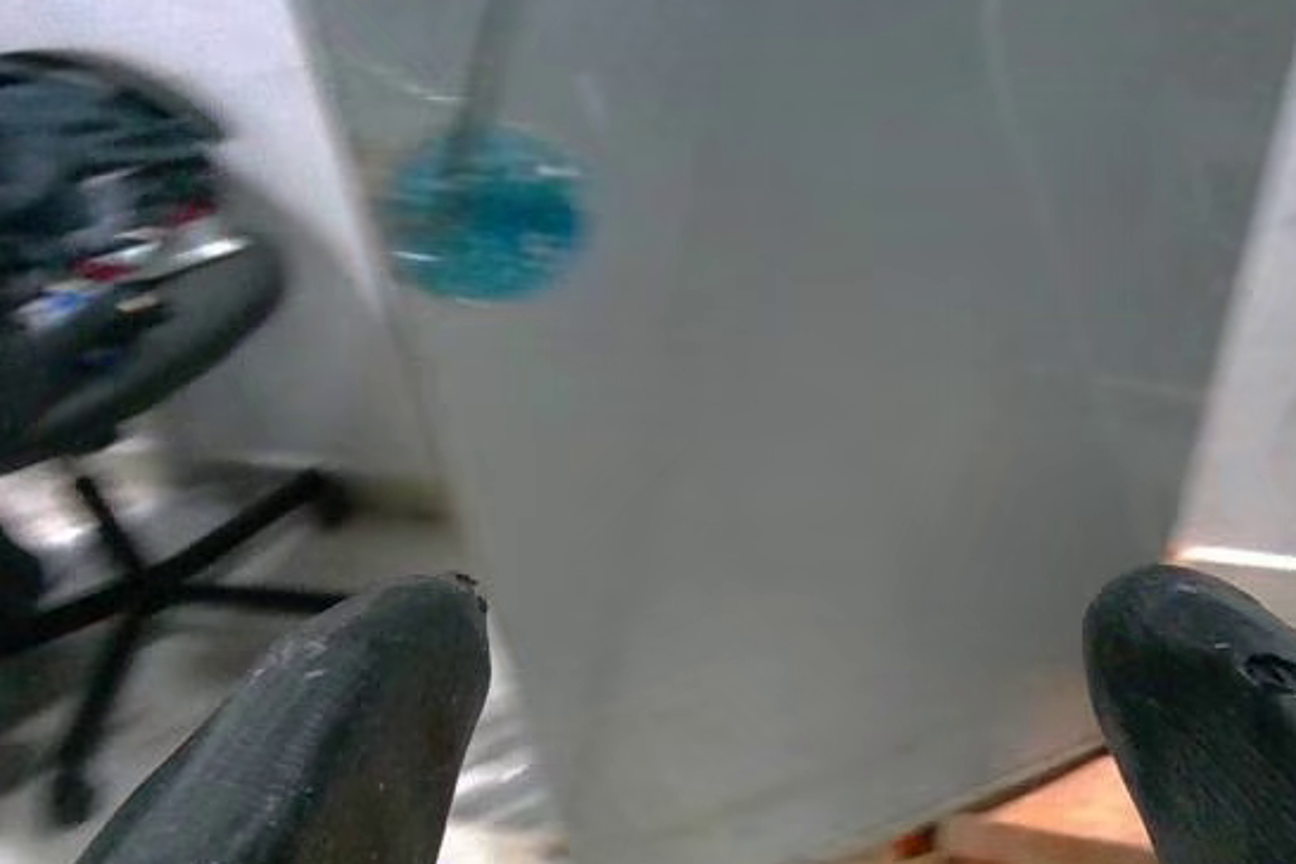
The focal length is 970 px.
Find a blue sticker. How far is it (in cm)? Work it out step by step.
Location: (492, 233)
Edges: (392, 234), (581, 198)
Size in the image = √((581 − 392)² + (234 − 198)²) = 192 px
Real size ≈ 6.5 cm
Distance from the camera = focal length × real size / size in the image = 970 × 6.5 / 192 = 32.8 cm
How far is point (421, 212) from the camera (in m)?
0.314
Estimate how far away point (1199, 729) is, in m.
0.079
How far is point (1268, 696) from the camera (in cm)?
7.0
